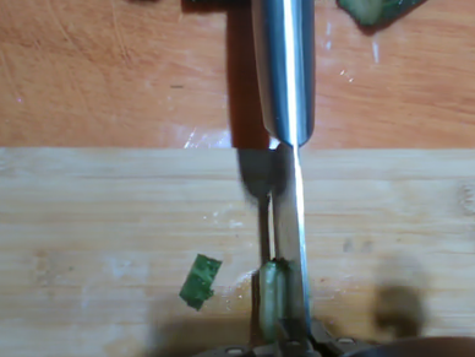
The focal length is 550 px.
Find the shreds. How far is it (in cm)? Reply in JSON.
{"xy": [200, 281], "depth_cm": 28.9}
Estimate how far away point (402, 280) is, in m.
0.288
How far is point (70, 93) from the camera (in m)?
0.315
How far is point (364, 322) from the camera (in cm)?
28.7
